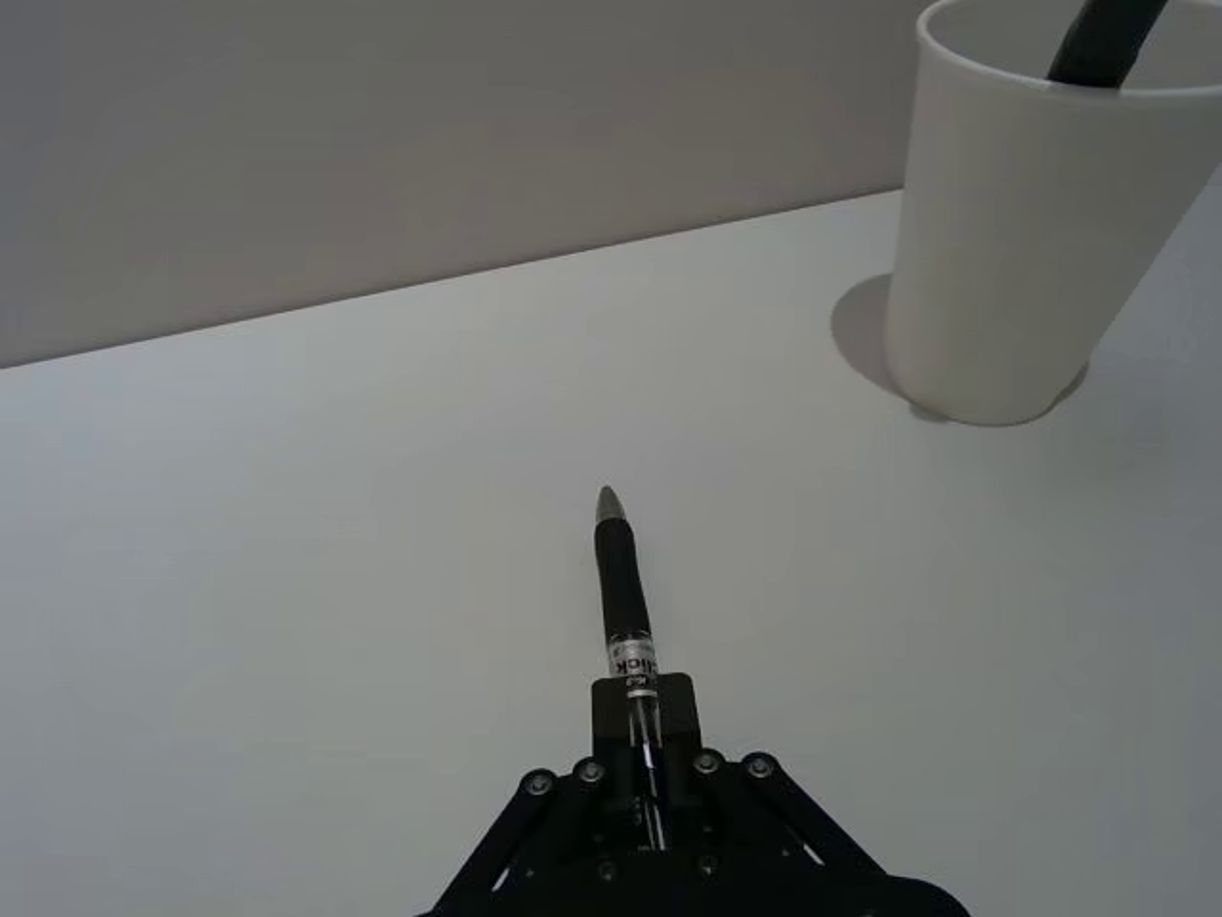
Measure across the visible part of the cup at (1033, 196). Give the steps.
Actual size: about 6.8 cm
Endpoints: (905, 160), (1169, 236)
Size in the image = sqrt((1169 - 905)^2 + (236 - 160)^2) = 275 px
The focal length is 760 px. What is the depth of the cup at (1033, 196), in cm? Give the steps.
Distance = focal length * actual size / size in the image = 760 * 6.8 / 275 = 18.8 cm
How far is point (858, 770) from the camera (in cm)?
17.0
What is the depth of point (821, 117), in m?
0.31
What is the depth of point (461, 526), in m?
0.22
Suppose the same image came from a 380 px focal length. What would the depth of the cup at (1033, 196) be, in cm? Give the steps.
Distance = focal length * actual size / size in the image = 380 * 6.8 / 275 = 9.4 cm
